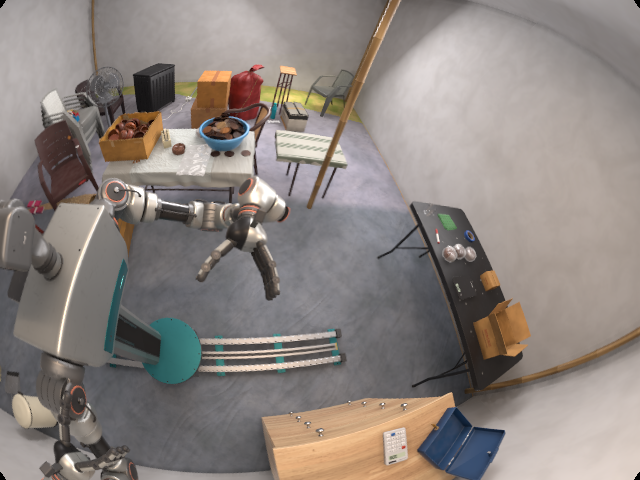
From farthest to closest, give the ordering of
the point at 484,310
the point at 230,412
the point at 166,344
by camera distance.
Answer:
1. the point at 484,310
2. the point at 230,412
3. the point at 166,344

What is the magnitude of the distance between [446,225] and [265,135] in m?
2.565

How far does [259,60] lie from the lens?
11.815 ft

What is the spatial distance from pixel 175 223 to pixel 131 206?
5.314ft

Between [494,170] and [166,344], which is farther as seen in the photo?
[494,170]

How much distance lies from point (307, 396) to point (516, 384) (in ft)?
5.740

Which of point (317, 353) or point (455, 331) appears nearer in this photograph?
point (317, 353)

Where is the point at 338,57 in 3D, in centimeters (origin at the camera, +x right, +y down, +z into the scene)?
(37.2, -366.6, 379.6)

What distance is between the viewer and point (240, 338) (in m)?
1.540

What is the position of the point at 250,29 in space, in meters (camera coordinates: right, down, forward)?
(-1.267, -3.838, 3.007)

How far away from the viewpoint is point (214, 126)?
159.7cm

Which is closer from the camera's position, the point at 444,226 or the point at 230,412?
the point at 230,412

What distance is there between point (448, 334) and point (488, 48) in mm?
3070

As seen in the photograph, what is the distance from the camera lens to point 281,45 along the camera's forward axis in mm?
3417

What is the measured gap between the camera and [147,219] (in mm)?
582

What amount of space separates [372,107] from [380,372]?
4.100 meters

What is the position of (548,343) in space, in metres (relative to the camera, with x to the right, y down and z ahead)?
(1.813, 0.821, 1.132)

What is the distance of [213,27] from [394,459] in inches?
220.80

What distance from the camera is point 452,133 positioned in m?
2.196

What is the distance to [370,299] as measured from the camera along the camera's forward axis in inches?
81.66

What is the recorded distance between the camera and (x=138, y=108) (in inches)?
101.95

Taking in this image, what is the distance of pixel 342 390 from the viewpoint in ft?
5.088

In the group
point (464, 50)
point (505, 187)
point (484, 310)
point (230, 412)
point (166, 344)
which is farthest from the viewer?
point (464, 50)
